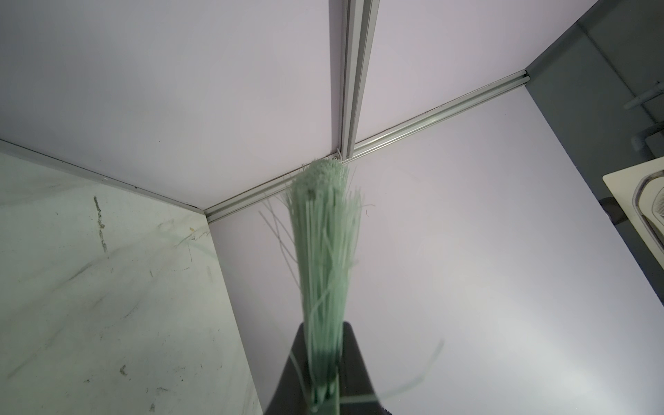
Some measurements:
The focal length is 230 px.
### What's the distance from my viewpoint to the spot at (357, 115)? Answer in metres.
Somewhere near 0.442 metres.

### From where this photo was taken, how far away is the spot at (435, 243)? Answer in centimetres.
I'd say 61.4 centimetres.

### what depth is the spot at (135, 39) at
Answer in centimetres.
About 21.5 centimetres.

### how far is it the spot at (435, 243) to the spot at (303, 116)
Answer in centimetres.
I'd say 45.3 centimetres.

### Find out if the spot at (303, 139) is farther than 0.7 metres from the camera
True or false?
false

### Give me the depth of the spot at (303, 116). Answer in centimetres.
That's 42.6 centimetres.

